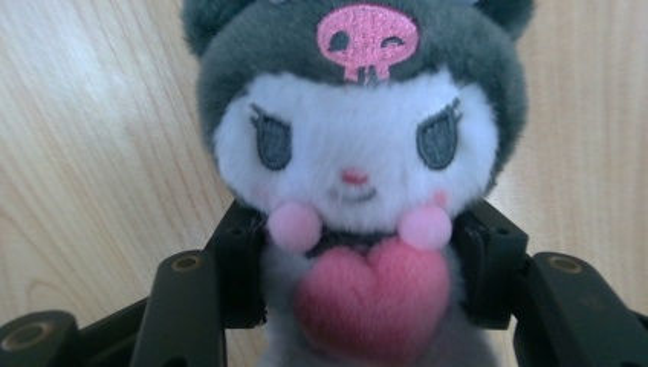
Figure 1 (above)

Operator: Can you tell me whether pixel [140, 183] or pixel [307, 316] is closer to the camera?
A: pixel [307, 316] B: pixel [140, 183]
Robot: A: pixel [307, 316]
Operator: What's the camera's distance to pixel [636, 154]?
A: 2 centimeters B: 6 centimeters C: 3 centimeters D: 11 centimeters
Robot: D: 11 centimeters
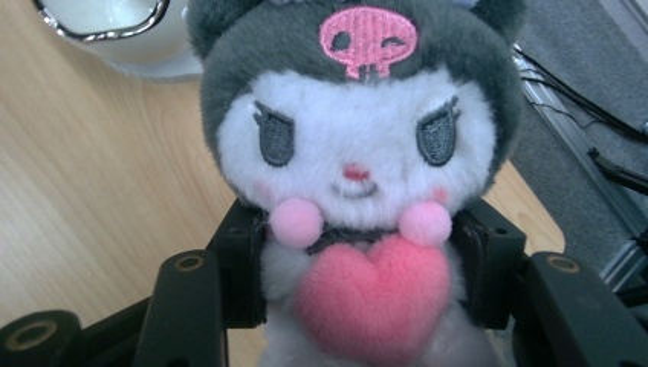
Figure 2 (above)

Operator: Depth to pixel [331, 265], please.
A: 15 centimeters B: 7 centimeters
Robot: B: 7 centimeters
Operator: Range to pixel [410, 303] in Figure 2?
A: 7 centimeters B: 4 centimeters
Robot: A: 7 centimeters
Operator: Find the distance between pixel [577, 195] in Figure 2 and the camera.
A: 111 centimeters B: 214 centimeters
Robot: A: 111 centimeters
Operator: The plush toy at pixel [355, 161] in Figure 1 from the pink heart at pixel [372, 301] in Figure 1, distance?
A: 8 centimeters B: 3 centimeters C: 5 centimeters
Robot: B: 3 centimeters
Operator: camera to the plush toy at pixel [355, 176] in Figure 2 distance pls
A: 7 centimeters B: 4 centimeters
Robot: A: 7 centimeters
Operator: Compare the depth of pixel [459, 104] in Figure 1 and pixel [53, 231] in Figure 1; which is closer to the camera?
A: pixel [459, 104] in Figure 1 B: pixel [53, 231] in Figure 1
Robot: A: pixel [459, 104] in Figure 1
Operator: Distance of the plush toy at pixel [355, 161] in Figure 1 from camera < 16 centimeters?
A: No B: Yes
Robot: B: Yes
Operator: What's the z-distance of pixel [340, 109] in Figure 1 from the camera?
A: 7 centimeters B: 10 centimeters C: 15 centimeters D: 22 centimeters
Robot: A: 7 centimeters
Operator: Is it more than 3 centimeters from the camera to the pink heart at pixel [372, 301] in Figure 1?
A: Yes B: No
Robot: A: Yes
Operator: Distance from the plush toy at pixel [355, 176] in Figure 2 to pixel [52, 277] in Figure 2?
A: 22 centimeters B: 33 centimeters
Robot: B: 33 centimeters
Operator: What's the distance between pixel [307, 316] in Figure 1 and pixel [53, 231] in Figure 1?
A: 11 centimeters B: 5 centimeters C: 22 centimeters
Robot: A: 11 centimeters
